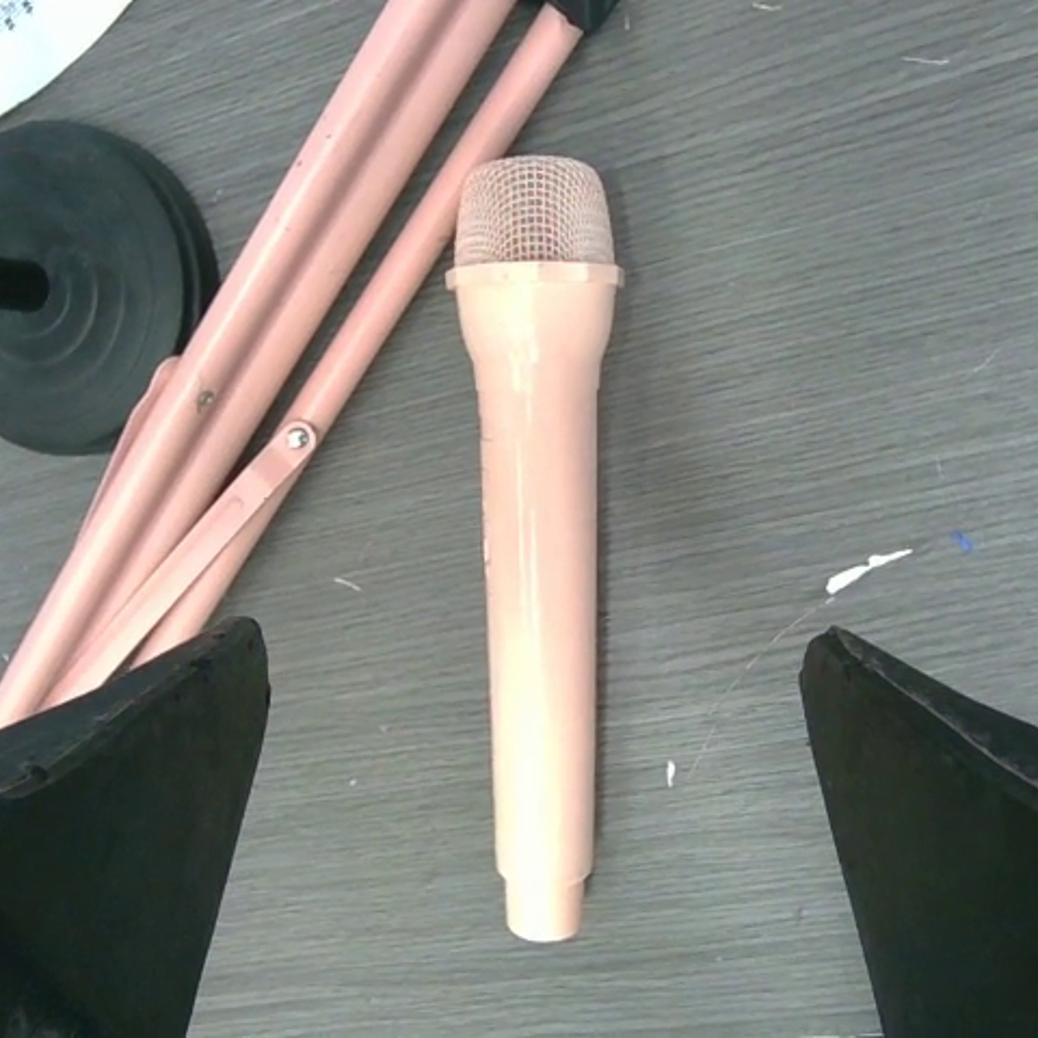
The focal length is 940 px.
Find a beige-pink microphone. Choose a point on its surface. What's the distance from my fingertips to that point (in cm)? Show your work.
Where the fingertips would meet: at (532, 644), depth ~ 14.9 cm
Beige-pink microphone: at (533, 280), depth ~ 24.5 cm
Forward = object depth - fingertip depth = 24.5 - 14.9 = 9.6 cm
Right of the fingertips ~ -0.2 cm
Down from the fingertips ~ -8.4 cm
Straight-line distance = sqrt(forward**2 + right**2 + down**2) = sqrt(9.6**2 + (-0.2)**2 + (-8.4)**2) = 12.8 cm
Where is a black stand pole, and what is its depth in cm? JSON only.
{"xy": [55, 264], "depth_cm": 30.2}
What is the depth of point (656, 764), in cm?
30.3
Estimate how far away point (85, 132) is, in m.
0.302
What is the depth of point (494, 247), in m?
0.248
